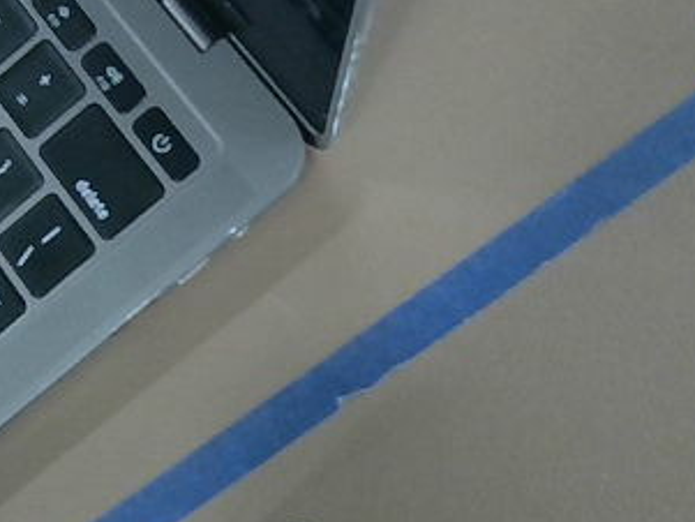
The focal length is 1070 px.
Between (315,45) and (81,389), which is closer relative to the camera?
(315,45)

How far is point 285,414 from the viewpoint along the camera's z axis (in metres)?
0.209

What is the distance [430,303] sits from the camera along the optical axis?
0.210 metres

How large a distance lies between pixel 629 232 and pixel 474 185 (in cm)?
3.0

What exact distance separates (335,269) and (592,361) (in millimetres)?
51

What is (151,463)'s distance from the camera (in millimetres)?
211

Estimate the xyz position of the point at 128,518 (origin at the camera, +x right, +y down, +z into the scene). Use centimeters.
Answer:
(-4.4, 5.2, 20.9)

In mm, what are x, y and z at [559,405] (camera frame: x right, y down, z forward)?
(39, 27, 203)

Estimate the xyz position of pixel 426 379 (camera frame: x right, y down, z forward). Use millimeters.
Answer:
(15, 23, 207)

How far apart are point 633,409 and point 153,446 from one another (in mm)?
92

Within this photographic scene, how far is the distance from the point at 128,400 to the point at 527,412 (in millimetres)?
79

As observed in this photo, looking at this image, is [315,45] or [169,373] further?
[169,373]

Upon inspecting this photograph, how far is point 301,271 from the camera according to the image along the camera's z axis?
215mm

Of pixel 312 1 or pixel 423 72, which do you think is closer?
pixel 312 1

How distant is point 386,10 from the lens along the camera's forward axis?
224 mm

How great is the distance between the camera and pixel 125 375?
0.215 m

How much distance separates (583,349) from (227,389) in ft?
0.224

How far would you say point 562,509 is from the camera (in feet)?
0.652

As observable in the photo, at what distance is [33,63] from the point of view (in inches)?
8.78

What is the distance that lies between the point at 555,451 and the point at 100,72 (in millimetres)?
118

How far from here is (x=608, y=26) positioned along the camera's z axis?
0.216 m
